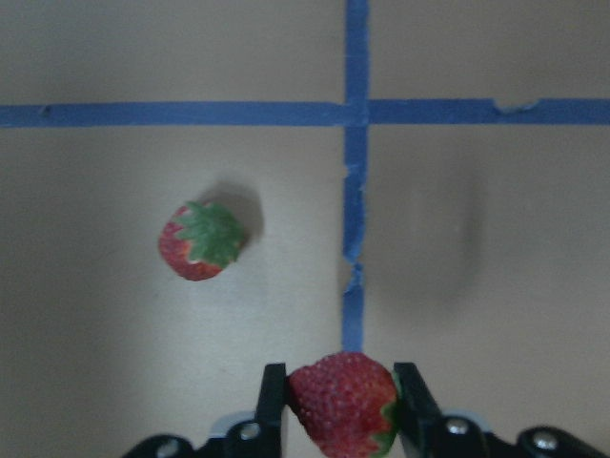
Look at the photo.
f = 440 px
Query: Between pixel <34, 433> and pixel <545, 135>, which is at greater depth?
Result: pixel <34, 433>
Query: Distance of pixel <10, 138> from camera < 12 cm? Write 1 for yes and 0 for no.
Result: 0
Query: Which is the more distant of pixel <93, 334> and pixel <316, 65>?
Result: pixel <93, 334>
Query: distance camera pixel <274, 222>
I need it in centimeters. Roughly is fine. Leave out the unit.
Result: 19
Query: What's the camera's distance to pixel <263, 267>? I need it in centimeters. Roughly is fine. Leave out the unit.
Result: 20
